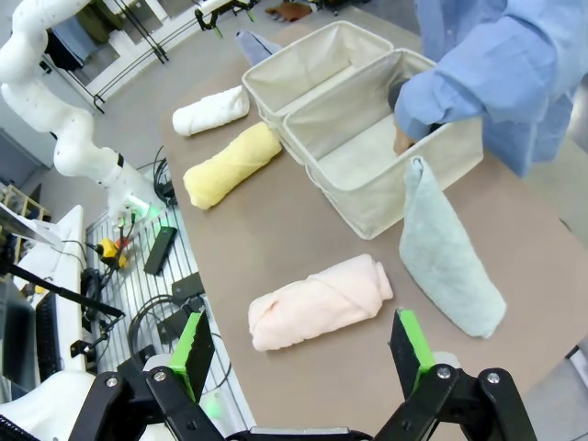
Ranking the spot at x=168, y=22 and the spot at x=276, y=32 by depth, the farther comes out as the spot at x=168, y=22.
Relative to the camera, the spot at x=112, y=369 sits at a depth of 78.9 centimetres.
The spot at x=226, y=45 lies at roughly 316.0 centimetres from the camera.
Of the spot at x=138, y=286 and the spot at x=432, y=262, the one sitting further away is the spot at x=138, y=286.
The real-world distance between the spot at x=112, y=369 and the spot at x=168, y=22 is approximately 421.1 centimetres.
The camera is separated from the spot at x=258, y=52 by 77.5 centimetres.
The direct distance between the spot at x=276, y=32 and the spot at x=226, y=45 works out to 60.9 centimetres.
